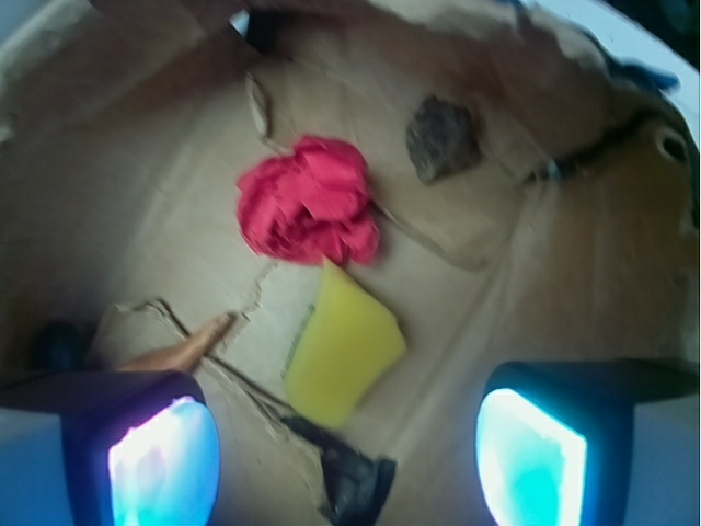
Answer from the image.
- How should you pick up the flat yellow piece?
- Close the fingers gently on its opposite edges and lift slowly, in case it is thin or bends easily.
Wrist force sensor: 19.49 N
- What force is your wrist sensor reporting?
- My wrist sensor is reporting a force of 19.49 N.
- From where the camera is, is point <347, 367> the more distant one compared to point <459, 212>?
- no
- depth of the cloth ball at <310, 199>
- 126 mm.
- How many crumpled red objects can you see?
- Just one
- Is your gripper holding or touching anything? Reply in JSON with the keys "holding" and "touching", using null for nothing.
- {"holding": null, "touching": null}
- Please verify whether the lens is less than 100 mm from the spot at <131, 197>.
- no
